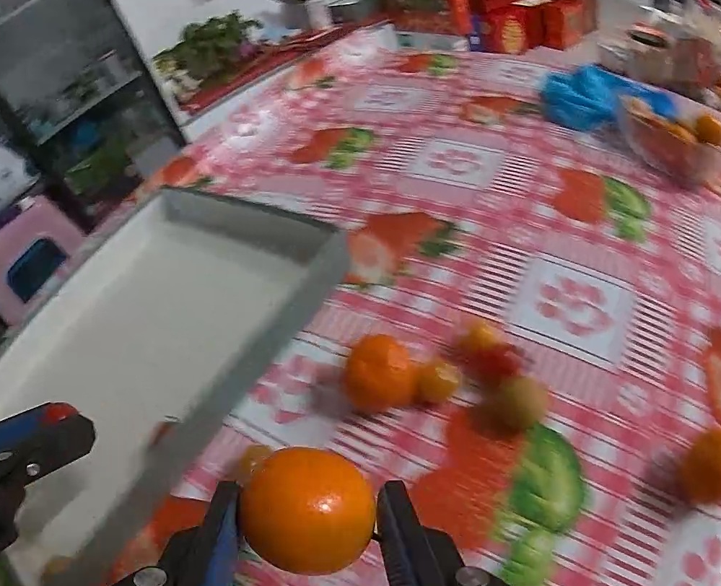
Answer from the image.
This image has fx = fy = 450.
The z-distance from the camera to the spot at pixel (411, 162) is 15 in.
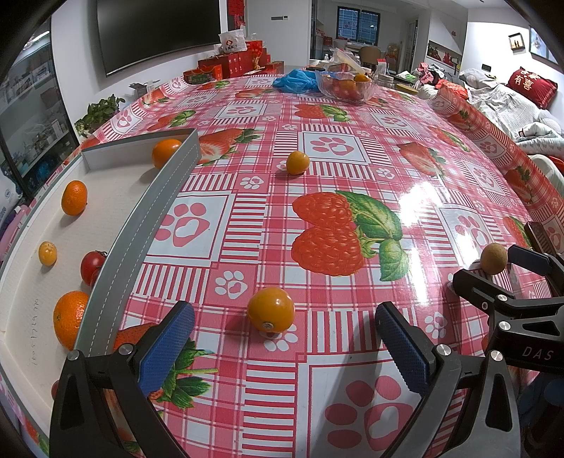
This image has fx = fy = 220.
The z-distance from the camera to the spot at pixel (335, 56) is 32 in.
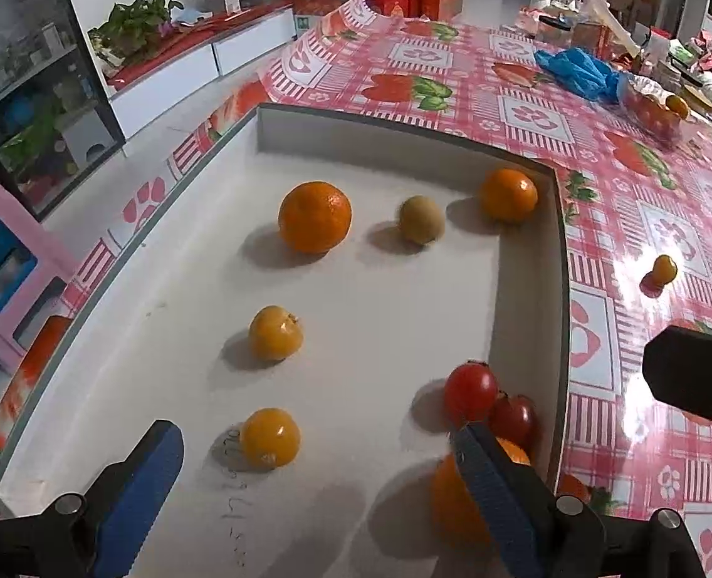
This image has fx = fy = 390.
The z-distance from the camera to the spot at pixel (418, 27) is 19 in.
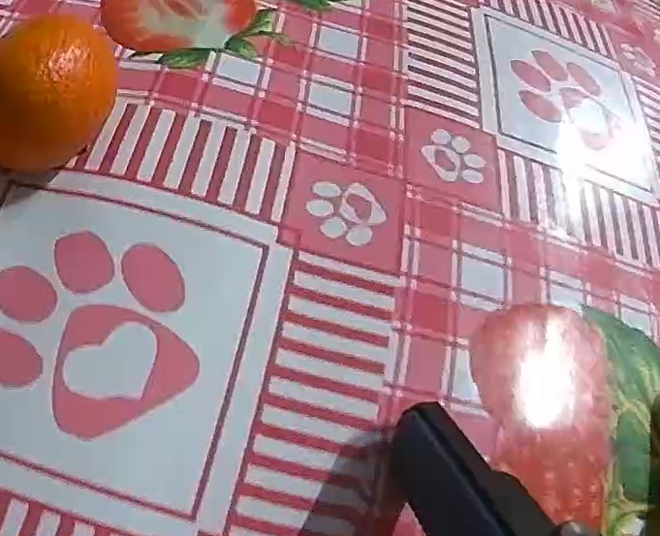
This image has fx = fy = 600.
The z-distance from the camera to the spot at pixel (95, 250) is 5 in.
